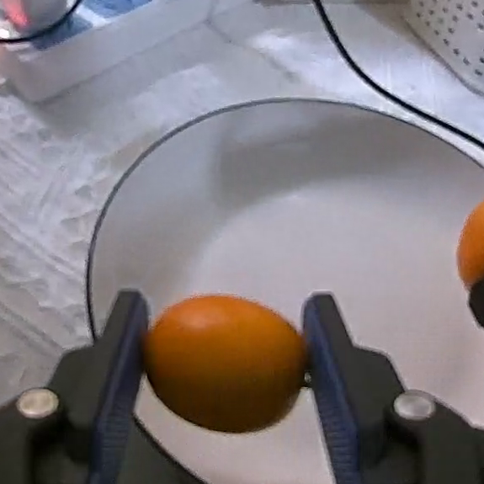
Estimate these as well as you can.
[request] Compared with the orange @ 224,363, does the power strip need the focus ring turned more toward minimum focus?
[reply] no
[request] If the power strip is ranked as more distant from the camera than the orange @ 224,363, is that ranking correct or wrong?
[reply] correct
[request] Putting the power strip into the spot the orange @ 224,363 currently occupies means moving it which way in the image, right or left?
[reply] right
[request] If a robot sorting these two by position mixed up its rule and ordered them left-to-right instead of right-to-left, which comes first, the power strip or the orange @ 224,363?
[reply] the power strip
